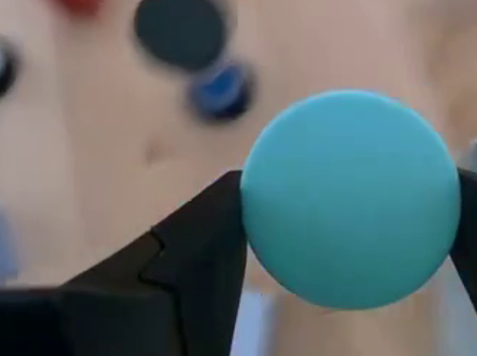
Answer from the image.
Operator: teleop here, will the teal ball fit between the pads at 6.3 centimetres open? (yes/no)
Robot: Yes.
